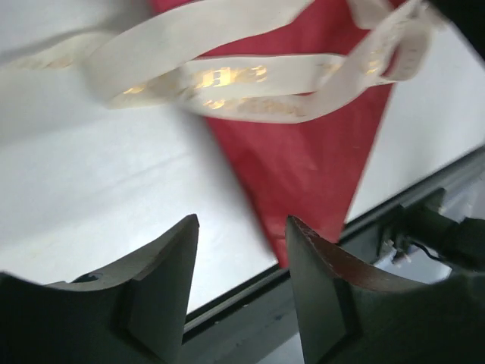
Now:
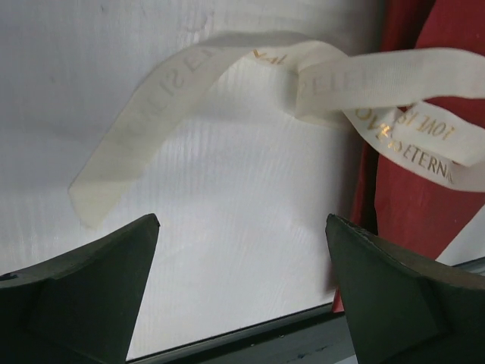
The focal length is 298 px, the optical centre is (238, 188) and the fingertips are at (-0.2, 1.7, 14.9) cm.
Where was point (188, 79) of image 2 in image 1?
out of view
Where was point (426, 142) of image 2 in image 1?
[244, 90]
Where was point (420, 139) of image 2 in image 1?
[237, 90]
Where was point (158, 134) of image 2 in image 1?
out of view
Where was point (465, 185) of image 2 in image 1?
[318, 111]
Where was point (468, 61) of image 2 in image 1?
[213, 6]
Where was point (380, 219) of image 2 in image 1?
[250, 171]
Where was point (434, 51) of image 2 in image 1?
[171, 12]
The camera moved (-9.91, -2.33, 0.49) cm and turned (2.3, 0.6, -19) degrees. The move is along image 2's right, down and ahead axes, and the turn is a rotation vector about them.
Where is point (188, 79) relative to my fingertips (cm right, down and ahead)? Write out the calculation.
Same point in image 1: out of view, so can't triangulate
Depth ≈ 15.3 cm
Right of the camera = (x - centre x) * depth / focal length = (188 - 238) * 15.3 / 298 = -2.6 cm
Down from the camera = (y - centre y) * depth / focal length = (79 - 188) * 15.3 / 298 = -5.6 cm
Offset = (right, down, depth) - fingertips = (-2.6, -5.6, 15.3) - (-0.2, 1.7, 14.9) = (-2.4, -7.3, 0.4) cm
If I closed now, would that point be between the fingertips? no
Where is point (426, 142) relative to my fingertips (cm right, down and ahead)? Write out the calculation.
Same point in image 1: (244, 90)
Lens distortion: small
Corrected for the turn = (244, 90) rotated by (-2.3, -0.6, 19) degrees = (270, 110)
Parallax in x = 270 - 426 = -156 px
Pixels from centre = 270 - 238 = 32 px
Depth = (focal length * move right - pixels from centre * move ahead) / parallax = (298 * (-9.91) - 32 * 0.49) / (-156) = (-2953.18 - 15.68) / (-156) = -2968.86 / (-156) = 19.0 cm
Right of the camera ≈ 12.3 cm
Down from the camera ≈ -3.0 cm
Offset = (right, down, depth) - fingertips = (12.3, -3.0, 19.0) - (-0.2, 1.7, 14.9) = (12.5, -4.7, 4.1) cm
If I closed now, would that point be between the fingertips? no
